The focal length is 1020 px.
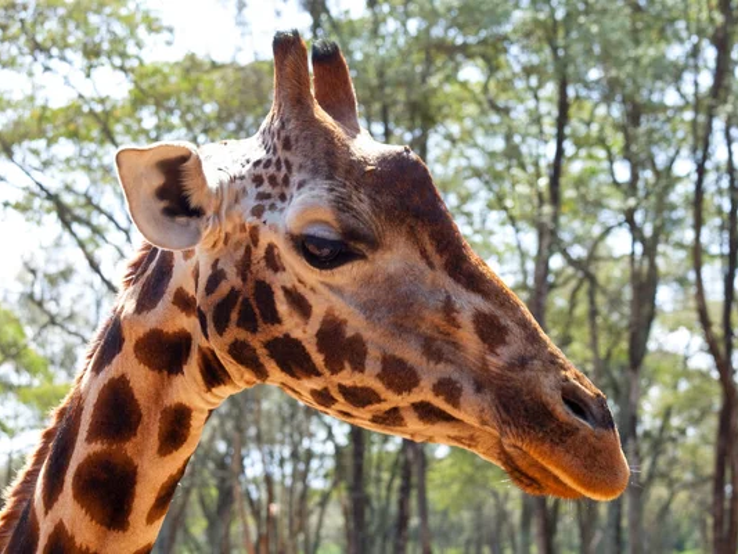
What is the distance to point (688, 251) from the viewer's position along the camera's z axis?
88.8ft

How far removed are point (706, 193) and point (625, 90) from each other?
4884 mm

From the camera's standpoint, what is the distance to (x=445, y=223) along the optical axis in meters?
2.99

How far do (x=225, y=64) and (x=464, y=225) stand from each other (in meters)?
7.91

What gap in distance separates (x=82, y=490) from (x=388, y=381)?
3.28 feet

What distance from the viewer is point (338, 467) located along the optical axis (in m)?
34.0

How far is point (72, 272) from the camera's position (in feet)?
88.1

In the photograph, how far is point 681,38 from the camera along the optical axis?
69.8ft

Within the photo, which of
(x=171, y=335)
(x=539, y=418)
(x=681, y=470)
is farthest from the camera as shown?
(x=681, y=470)

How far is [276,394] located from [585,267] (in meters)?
11.9

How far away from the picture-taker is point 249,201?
3.16m

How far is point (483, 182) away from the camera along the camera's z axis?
24.6 metres

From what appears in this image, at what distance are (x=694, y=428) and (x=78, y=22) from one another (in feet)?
105

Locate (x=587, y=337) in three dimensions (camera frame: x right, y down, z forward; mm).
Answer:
(7000, 1927, 32536)

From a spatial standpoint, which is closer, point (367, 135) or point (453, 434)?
point (453, 434)

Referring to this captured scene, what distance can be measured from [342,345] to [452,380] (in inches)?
13.5

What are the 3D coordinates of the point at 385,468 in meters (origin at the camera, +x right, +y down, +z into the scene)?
(0.73, 8.39, 44.47)

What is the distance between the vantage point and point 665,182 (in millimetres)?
22254

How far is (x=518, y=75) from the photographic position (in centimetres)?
2381

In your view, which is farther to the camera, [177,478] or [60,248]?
[60,248]

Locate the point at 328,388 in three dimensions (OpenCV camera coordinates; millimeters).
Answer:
(-120, 333, 3035)

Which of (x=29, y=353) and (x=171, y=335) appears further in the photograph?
(x=29, y=353)

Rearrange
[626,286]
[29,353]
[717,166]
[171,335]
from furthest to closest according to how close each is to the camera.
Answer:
[626,286]
[717,166]
[29,353]
[171,335]
